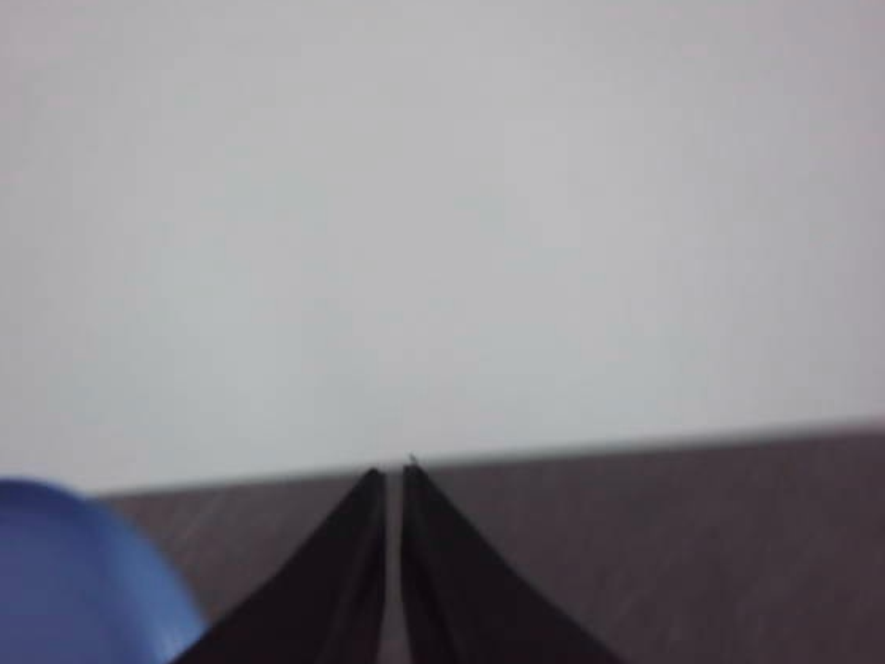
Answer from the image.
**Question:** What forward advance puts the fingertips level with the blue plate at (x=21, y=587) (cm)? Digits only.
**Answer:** 18.1

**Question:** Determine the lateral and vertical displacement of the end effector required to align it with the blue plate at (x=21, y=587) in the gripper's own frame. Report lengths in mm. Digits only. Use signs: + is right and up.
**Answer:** [-184, -180]

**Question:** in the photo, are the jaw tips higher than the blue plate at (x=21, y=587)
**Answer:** yes

